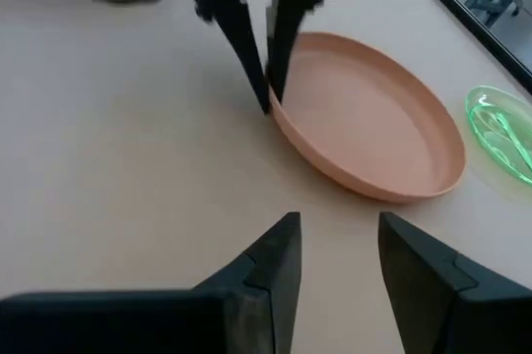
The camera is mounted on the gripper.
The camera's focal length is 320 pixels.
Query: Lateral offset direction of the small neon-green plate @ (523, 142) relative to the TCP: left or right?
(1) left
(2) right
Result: 2
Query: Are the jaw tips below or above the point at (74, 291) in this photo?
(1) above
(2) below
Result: 1
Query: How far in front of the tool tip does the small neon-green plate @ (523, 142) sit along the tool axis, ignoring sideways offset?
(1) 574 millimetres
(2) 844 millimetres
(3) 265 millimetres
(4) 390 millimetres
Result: 3
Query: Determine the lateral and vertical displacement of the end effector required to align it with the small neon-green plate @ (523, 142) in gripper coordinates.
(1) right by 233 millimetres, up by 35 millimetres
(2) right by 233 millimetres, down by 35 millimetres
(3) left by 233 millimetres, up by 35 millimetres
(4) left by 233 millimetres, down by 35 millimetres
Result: 2
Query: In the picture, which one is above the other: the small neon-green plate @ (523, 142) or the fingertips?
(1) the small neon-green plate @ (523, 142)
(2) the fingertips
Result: 1
